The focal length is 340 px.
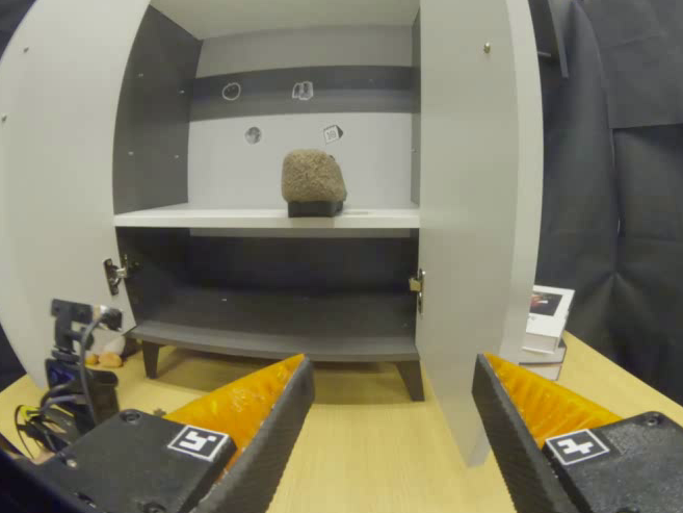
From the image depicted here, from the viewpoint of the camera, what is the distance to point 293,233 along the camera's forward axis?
2.163ft

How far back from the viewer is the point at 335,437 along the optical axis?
1.259ft

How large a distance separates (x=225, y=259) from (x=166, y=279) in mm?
143

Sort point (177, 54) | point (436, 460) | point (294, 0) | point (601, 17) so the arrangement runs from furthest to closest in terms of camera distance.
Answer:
point (601, 17)
point (177, 54)
point (294, 0)
point (436, 460)

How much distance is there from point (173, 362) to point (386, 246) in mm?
494

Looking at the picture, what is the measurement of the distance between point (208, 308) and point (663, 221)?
1196 millimetres

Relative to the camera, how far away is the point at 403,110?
1.978 feet

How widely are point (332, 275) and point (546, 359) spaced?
1.445 feet

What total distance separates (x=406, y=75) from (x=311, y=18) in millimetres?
254

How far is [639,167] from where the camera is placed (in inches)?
26.77

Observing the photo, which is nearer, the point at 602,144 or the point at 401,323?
the point at 401,323

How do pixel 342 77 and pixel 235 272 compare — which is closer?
pixel 342 77

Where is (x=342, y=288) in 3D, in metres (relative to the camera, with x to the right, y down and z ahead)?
(0.001, 0.071, 0.646)

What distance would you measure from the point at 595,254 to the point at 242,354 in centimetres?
107.8

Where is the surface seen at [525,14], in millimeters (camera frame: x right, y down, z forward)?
(94, -148, 112)

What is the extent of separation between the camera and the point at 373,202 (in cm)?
66.4

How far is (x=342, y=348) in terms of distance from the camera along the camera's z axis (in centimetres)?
42.1

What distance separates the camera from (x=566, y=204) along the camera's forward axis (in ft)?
2.80

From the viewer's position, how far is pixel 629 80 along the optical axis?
61.1cm

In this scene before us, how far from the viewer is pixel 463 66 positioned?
19.6 cm

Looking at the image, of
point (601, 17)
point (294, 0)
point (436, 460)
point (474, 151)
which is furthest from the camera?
point (601, 17)

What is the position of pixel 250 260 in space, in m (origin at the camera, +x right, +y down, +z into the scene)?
(-0.193, 0.012, 0.681)
